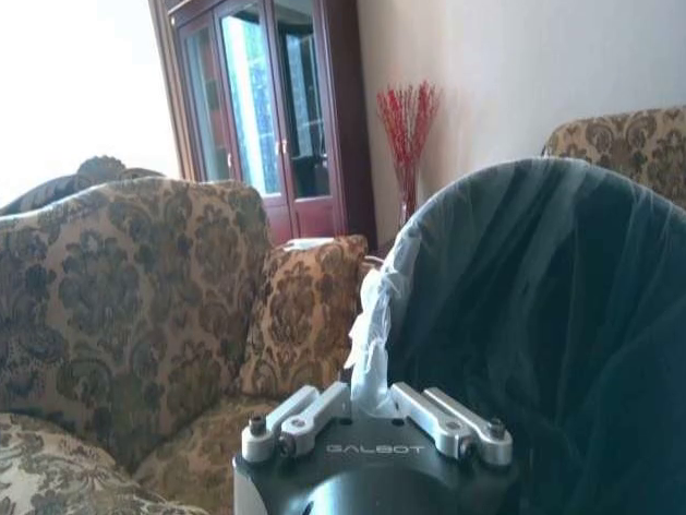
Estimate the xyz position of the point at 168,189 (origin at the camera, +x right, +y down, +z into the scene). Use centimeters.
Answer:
(-55.3, -16.2, 112.1)

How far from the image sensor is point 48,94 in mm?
2337

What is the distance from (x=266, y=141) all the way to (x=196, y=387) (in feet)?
5.928

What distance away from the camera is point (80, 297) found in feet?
2.832

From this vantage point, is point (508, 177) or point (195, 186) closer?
point (508, 177)

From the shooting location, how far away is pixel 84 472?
552 millimetres

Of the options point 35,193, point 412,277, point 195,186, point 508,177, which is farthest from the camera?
point 195,186

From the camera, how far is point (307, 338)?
1.054 metres

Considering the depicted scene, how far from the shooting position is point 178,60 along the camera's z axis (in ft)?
9.526

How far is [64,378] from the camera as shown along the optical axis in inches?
32.06

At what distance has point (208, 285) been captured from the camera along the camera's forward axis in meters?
1.148

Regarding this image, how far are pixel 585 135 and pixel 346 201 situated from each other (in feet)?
4.333

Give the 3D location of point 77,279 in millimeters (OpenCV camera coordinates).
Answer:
(-651, 41, 868)

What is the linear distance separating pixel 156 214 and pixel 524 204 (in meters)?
1.072

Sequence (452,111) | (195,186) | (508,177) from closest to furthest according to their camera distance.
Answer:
(508,177), (195,186), (452,111)

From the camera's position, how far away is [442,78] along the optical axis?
2238 millimetres

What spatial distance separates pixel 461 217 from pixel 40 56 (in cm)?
306.8

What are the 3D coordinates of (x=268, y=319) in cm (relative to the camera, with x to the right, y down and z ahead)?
(-24.2, 14.9, 115.0)

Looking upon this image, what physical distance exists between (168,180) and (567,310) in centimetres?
114.7

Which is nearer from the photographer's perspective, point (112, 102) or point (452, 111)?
point (452, 111)

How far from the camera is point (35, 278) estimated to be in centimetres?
80.7

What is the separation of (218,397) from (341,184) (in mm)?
1422
